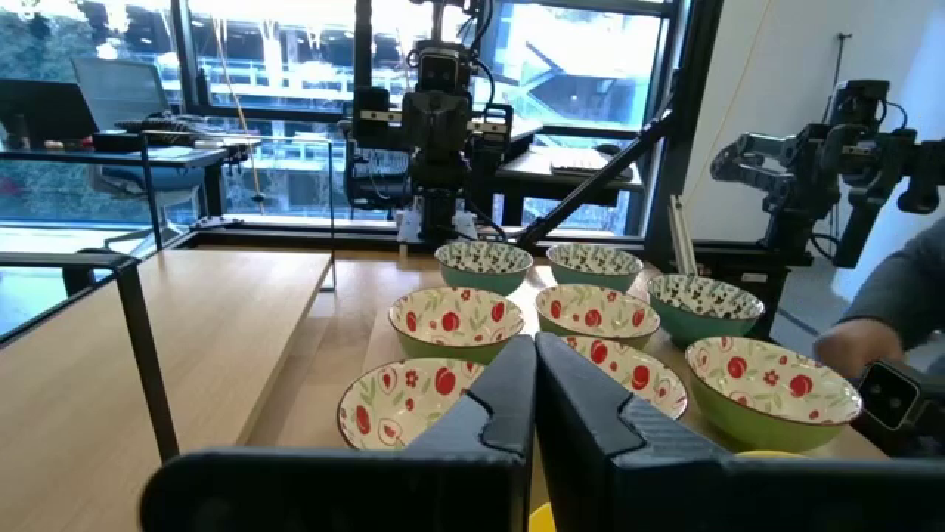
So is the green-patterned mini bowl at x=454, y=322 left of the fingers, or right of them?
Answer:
Left.
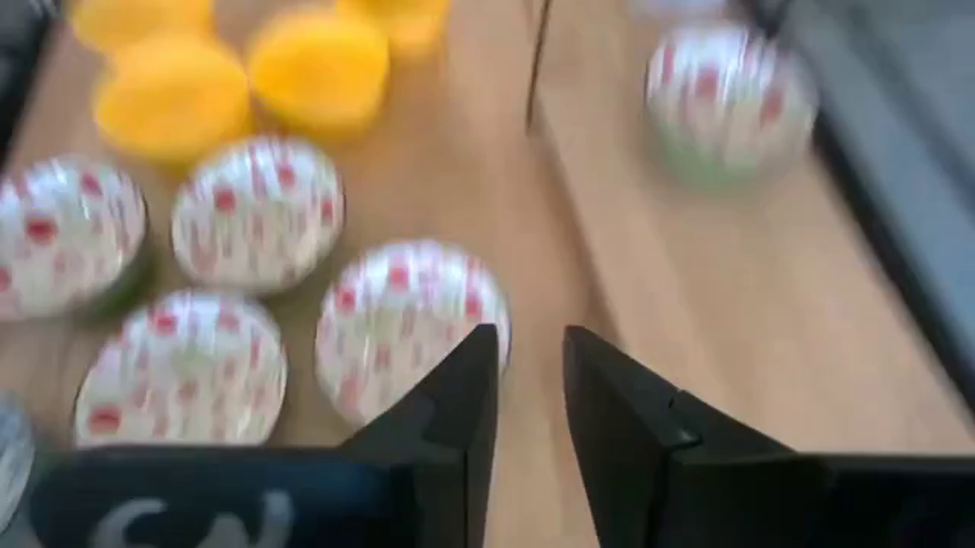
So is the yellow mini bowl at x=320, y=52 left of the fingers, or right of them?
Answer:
Left.
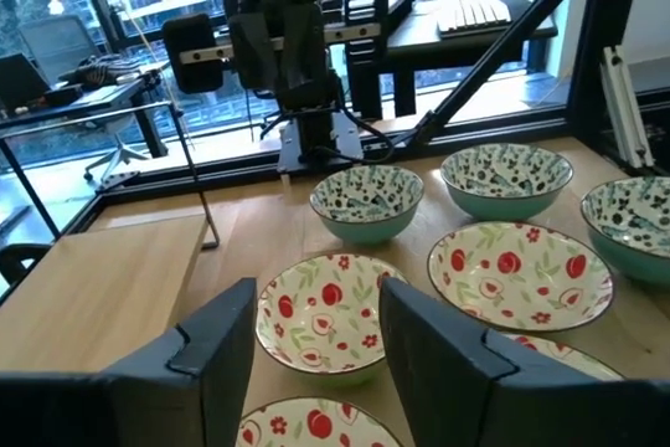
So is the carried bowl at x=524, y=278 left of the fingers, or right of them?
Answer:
Right.
